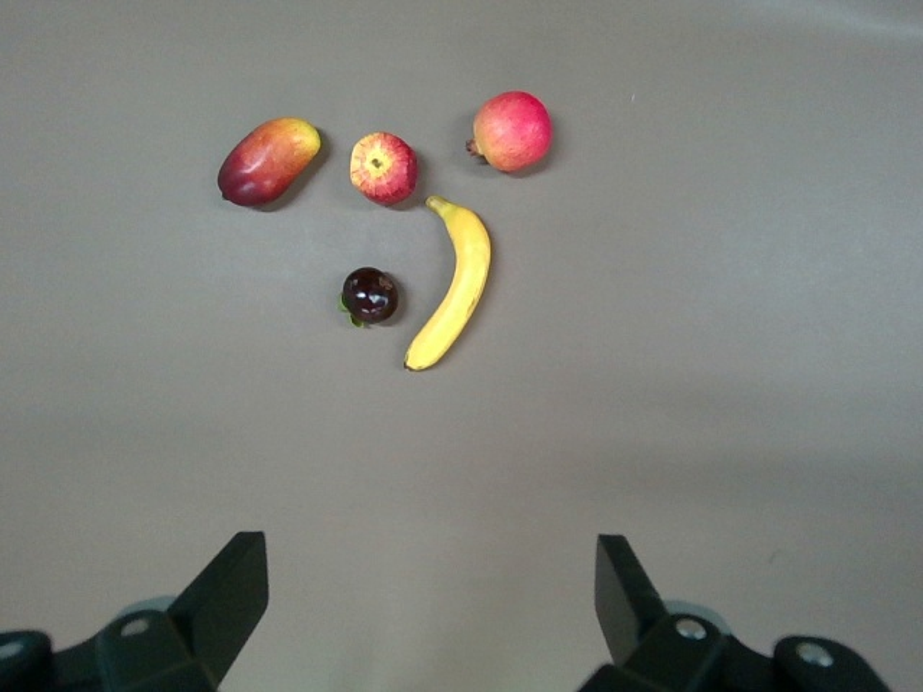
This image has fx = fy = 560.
Is the apple too wide to go between the gripper's fingers at their full opening of 5 inches? (Y/N)
N.
As the camera sees it, how much left or right, up or down, and forward or back does the apple at (382, 165) need to travel to get to the banana at (455, 281)? [inches]
Right: 2.8 inches, down: 4.5 inches, forward: 1.2 inches.
